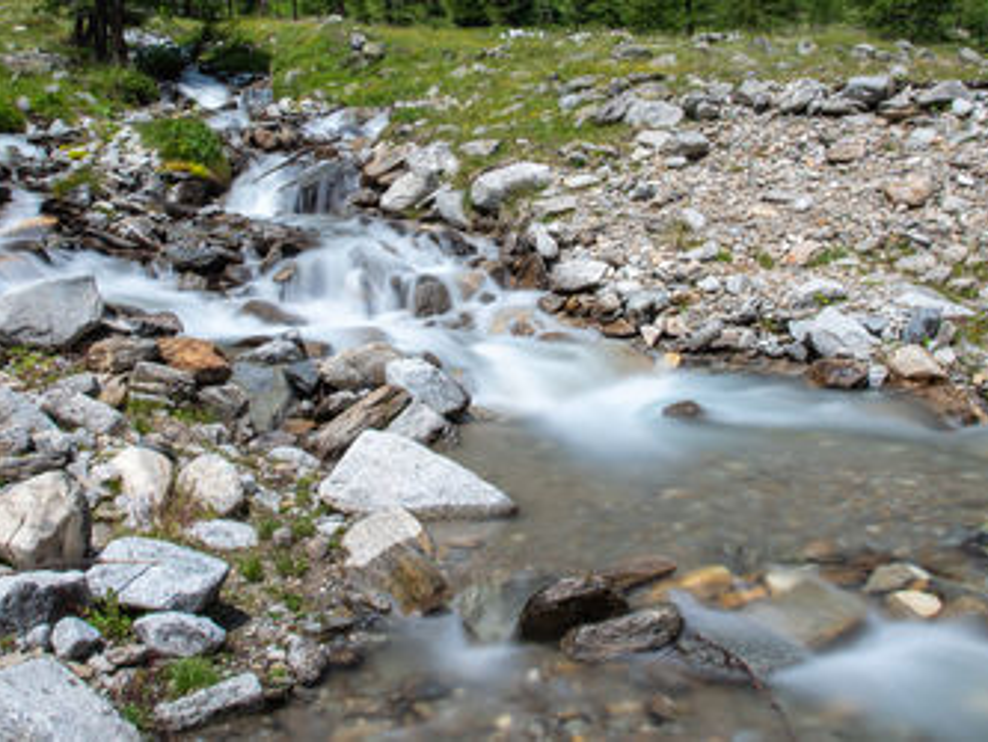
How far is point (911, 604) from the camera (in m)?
5.117
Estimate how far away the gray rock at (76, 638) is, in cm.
405.9
